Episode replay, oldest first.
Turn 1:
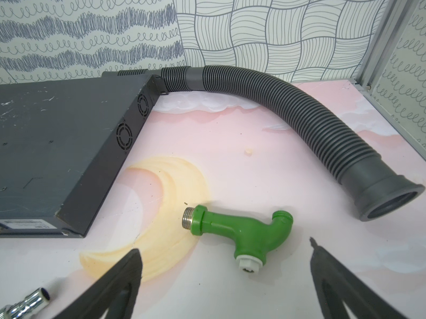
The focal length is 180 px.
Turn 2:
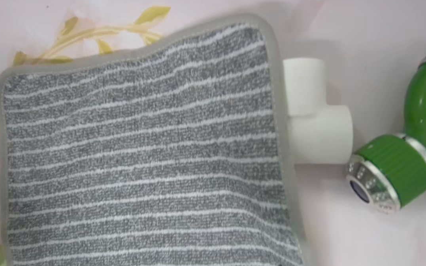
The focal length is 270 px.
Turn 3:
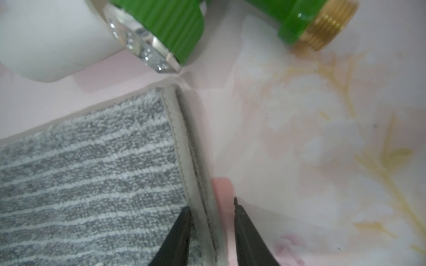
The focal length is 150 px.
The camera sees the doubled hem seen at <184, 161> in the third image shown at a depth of 89 millimeters.
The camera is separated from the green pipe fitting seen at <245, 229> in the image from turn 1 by 163 millimeters.
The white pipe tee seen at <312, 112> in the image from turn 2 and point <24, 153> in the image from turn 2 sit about 237 millimeters from each other.
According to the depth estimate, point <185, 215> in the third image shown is 85 millimeters from the camera.
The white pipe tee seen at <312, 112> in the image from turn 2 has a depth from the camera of 155 millimeters.
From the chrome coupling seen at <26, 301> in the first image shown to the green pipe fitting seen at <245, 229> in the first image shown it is 187 millimeters.
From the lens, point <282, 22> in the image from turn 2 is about 198 millimeters away.
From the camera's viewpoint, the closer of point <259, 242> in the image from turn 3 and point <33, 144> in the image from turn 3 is point <259, 242> in the image from turn 3.
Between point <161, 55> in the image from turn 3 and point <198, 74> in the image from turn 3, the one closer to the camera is point <161, 55> in the image from turn 3.
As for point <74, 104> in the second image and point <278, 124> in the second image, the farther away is point <74, 104> in the second image.
